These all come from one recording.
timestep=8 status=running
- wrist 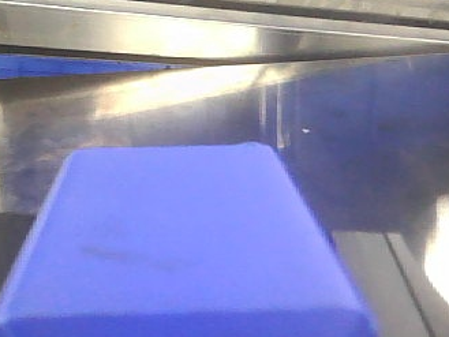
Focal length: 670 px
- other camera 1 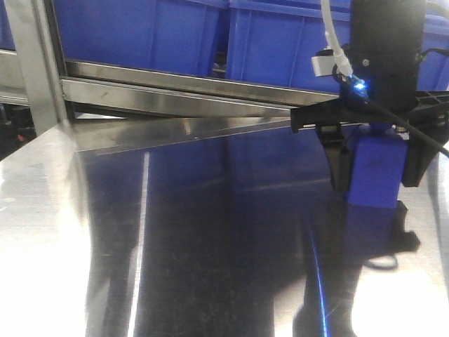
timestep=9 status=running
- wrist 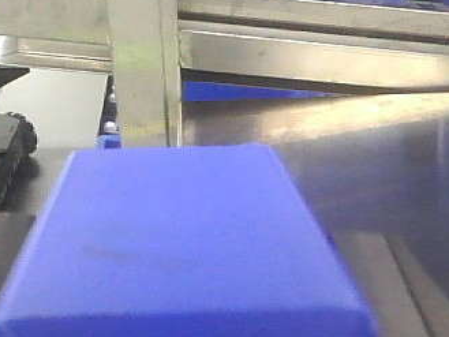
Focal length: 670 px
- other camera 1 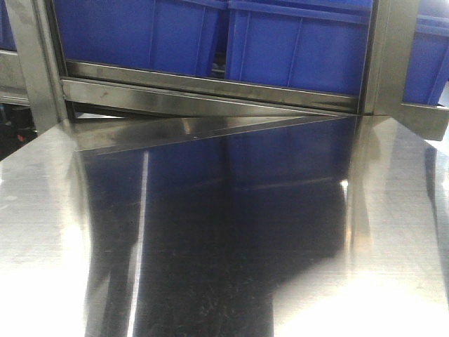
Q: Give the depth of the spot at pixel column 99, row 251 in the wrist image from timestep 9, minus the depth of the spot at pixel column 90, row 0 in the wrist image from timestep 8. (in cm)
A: -48 cm
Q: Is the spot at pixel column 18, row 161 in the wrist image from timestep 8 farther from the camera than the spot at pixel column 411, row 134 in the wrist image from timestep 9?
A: no
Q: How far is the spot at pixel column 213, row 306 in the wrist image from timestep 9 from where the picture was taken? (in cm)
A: 7 cm
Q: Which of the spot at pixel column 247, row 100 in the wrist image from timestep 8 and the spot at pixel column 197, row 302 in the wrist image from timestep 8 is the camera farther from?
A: the spot at pixel column 247, row 100 in the wrist image from timestep 8
